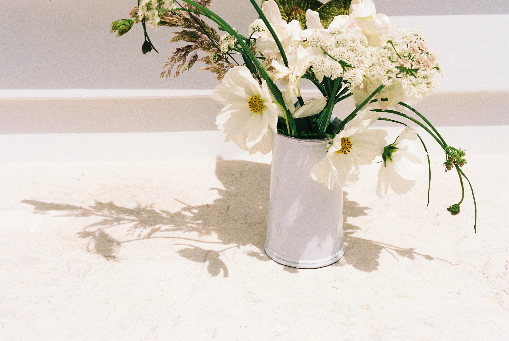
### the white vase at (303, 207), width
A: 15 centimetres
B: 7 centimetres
B

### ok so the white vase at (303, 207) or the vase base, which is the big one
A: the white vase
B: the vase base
A

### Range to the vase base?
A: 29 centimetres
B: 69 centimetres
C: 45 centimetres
B

